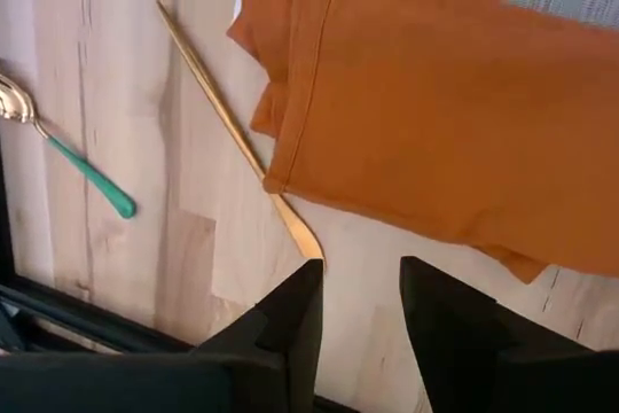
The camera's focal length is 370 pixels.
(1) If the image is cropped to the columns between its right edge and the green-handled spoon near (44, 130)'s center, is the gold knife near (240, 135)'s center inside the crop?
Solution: yes
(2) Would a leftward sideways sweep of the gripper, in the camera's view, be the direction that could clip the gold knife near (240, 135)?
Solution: yes
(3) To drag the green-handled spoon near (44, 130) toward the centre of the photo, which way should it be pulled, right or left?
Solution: right
